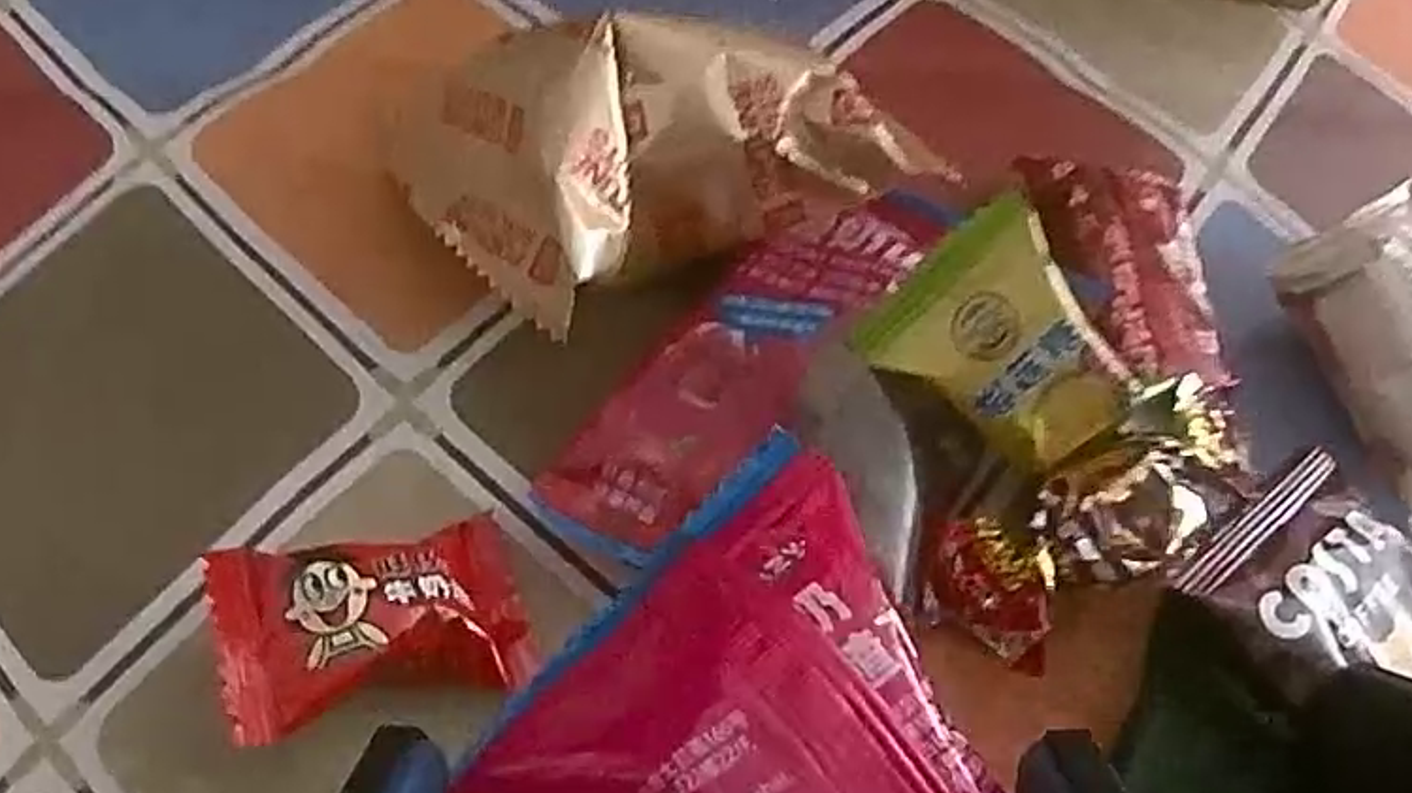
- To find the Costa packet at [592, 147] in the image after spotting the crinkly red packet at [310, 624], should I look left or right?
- Right.
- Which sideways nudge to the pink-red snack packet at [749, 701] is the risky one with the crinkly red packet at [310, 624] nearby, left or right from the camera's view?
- Left.
